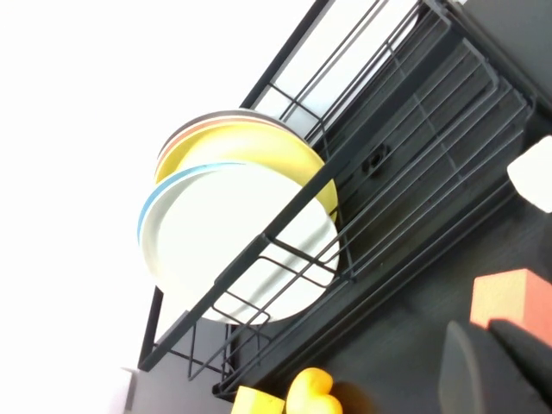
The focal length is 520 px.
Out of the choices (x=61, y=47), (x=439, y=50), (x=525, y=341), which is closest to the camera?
(x=525, y=341)

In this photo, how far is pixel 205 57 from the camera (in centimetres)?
64.9

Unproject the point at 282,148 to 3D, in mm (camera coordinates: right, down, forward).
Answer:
(12, -56, 445)

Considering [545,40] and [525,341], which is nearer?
[525,341]

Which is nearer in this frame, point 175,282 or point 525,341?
point 525,341

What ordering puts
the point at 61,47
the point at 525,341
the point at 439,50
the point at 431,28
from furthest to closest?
the point at 61,47 > the point at 431,28 > the point at 439,50 > the point at 525,341

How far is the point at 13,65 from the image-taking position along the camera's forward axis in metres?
0.64

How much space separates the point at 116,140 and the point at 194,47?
0.17 meters

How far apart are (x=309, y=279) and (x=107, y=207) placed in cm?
42.5

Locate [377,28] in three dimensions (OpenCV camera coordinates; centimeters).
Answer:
(10.8, -18.4, 51.9)

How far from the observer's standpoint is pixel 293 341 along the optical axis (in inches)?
17.96

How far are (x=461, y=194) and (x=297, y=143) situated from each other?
0.14m

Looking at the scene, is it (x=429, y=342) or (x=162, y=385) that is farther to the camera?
(x=162, y=385)

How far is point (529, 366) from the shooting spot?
0.10 metres

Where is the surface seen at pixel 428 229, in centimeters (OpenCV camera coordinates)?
(11.7, 1.2, 38.2)

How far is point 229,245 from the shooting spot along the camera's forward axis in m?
0.49

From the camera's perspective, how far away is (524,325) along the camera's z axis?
0.27 metres

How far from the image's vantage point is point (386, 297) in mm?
390

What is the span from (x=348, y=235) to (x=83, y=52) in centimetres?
40.8

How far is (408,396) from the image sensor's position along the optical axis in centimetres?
33.5

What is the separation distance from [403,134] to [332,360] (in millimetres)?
205

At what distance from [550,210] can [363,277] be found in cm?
14.9

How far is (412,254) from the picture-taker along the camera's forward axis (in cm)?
37.8
